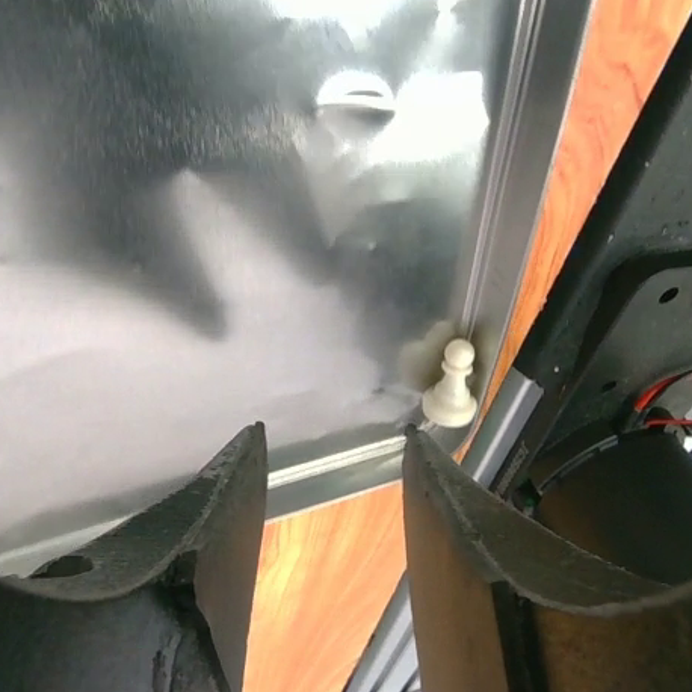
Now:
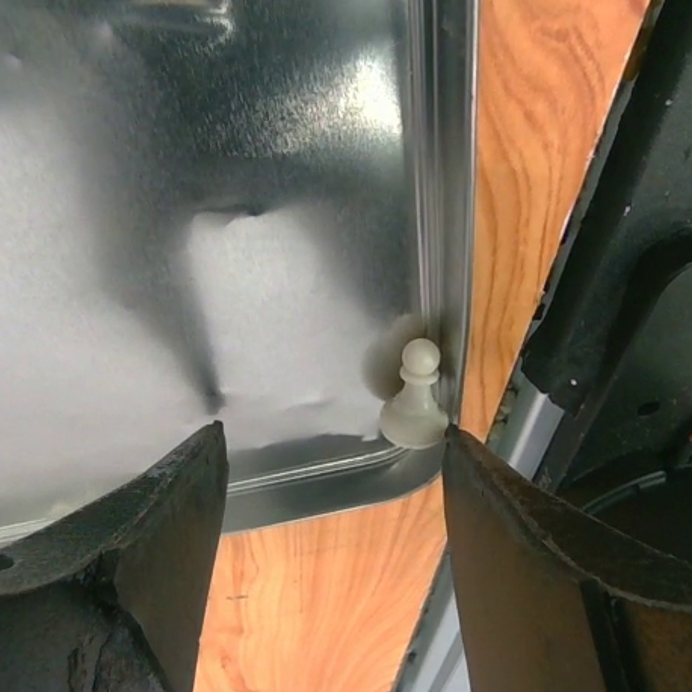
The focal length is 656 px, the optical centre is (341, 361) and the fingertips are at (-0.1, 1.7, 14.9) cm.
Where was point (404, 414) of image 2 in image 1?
[442, 399]
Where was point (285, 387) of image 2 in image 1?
[349, 385]
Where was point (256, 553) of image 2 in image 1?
[281, 539]
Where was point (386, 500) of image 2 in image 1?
[394, 481]
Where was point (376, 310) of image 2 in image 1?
[425, 320]
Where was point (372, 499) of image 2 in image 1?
[384, 481]
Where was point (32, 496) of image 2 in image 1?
[114, 496]
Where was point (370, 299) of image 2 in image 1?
[424, 312]
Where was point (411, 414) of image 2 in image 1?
[448, 398]
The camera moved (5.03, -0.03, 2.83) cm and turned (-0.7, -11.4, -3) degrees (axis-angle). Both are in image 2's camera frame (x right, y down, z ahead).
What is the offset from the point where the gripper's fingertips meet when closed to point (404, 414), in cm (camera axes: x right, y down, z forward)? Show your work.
In image 1: (442, 399)
Lens distortion: small
Without the rotation = (442, 399) rotated by (0.7, 11.4, 3) degrees = (579, 402)
Disparity in x = 579 - 404 = 175 px
Pixels from centre = 579 - 341 = 238 px
Depth = (focal length * move right - pixels from centre * move ahead) / disparity = (656 * 5.03 - 238 * 2.83) / 175 = (3299.68 - 673.54) / 175 = 2626.14 / 175 = 15.0 cm
Right of the camera = (x - centre x) * depth / focal length = (404 - 341) * 15.0 / 656 = 1.4 cm
Down from the camera = (y - centre y) * depth / focal length = (414 - 361) * 15.0 / 656 = 1.2 cm
Offset = (right, down, depth) - fingertips = (1.4, 1.2, 15.0) - (-0.1, 1.7, 14.9) = (1.5, -0.5, 0.1) cm
If I closed now, would that point be between the fingertips? yes
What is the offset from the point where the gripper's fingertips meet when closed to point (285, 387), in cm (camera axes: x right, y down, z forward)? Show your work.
In image 1: (349, 385)
Lens distortion: small
Without the rotation = (349, 385) rotated by (0.7, 11.4, 3) degrees = (480, 381)
Disparity in x = 480 - 285 = 195 px
Pixels from centre = 480 - 341 = 139 px
Depth = (focal length * move right - pixels from centre * move ahead) / disparity = (656 * 5.03 - 139 * 2.83) / 195 = (3299.68 - 393.37) / 195 = 2906.31 / 195 = 14.9 cm
Right of the camera = (x - centre x) * depth / focal length = (285 - 341) * 14.9 / 656 = -1.3 cm
Down from the camera = (y - centre y) * depth / focal length = (387 - 361) * 14.9 / 656 = 0.6 cm
Offset = (right, down, depth) - fingertips = (-1.3, 0.6, 14.9) - (-0.1, 1.7, 14.9) = (-1.2, -1.1, 0.0) cm
If I closed now, would that point be between the fingertips? maybe
